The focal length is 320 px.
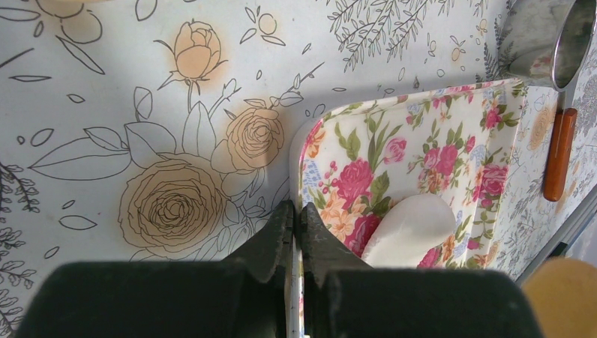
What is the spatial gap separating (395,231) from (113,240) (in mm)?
148

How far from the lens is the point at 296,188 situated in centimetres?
14.2

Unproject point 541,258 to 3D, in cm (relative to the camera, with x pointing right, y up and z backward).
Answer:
(37.7, -13.8, -49.0)

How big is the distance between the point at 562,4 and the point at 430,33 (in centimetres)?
10.9

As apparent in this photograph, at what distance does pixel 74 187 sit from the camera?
9.8 cm

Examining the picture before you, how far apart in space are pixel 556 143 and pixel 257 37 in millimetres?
388

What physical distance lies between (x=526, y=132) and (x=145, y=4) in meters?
0.344

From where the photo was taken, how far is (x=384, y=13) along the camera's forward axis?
153mm

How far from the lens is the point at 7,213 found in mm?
90

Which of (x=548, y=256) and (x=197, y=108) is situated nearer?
(x=197, y=108)

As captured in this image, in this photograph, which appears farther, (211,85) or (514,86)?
(514,86)

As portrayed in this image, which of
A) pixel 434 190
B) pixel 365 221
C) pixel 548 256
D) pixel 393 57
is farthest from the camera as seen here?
pixel 548 256

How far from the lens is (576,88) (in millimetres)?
361

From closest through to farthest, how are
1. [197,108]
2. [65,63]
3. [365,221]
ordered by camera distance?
[65,63] → [197,108] → [365,221]

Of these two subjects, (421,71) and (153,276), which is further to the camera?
(421,71)

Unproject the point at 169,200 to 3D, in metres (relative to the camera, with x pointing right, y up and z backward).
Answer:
(-0.047, -0.011, -0.117)

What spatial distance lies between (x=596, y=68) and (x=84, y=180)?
1.751 feet

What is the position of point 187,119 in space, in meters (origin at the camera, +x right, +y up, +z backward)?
(-0.039, 0.017, -0.113)

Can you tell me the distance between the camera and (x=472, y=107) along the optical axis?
225 millimetres

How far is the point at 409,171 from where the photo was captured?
0.654ft

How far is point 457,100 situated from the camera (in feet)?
0.689

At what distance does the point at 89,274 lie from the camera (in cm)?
3.4

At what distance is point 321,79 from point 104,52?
0.083 meters
